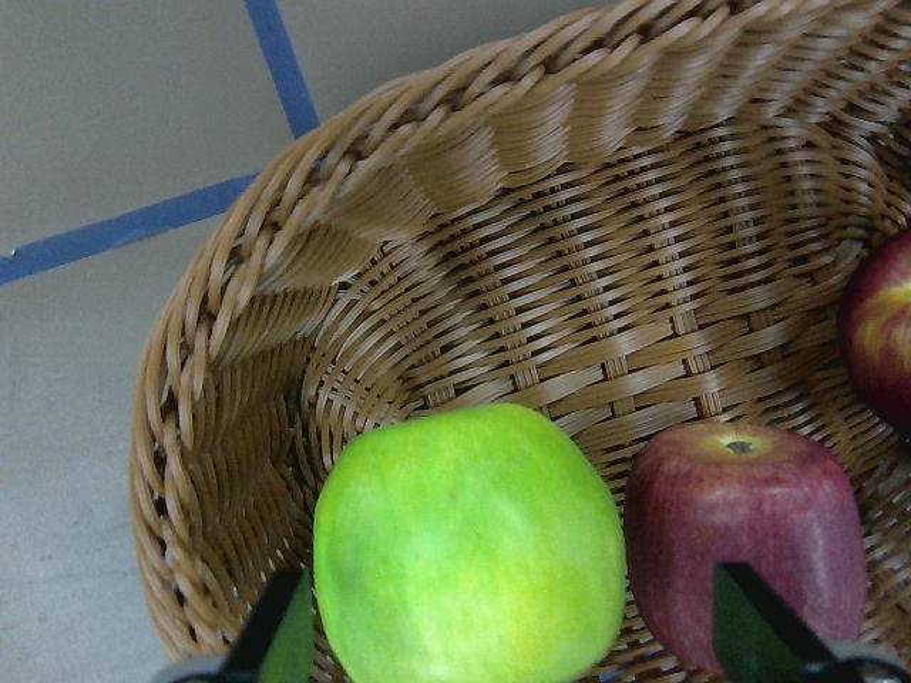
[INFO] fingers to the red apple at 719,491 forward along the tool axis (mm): 43
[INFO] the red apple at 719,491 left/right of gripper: right
